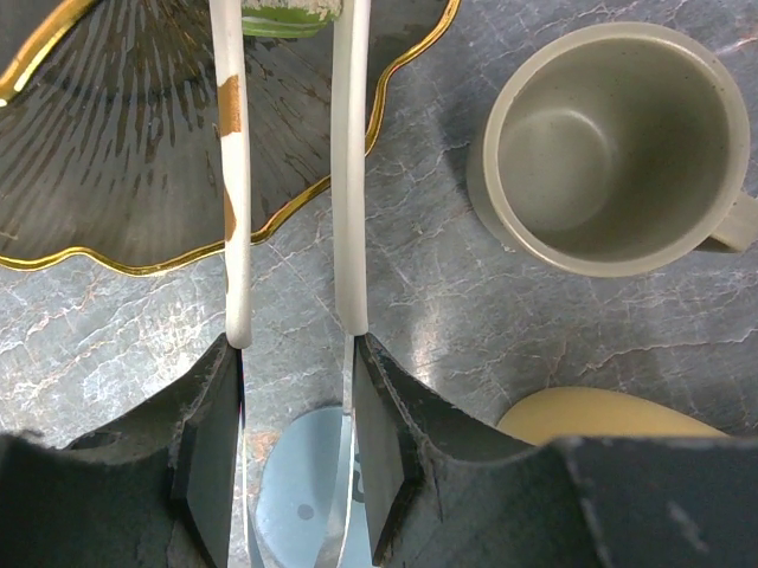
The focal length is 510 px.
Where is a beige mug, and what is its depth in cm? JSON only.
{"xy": [609, 154], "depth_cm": 17.7}
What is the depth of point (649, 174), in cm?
16.1
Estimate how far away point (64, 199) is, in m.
0.186
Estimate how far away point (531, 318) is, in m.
0.194
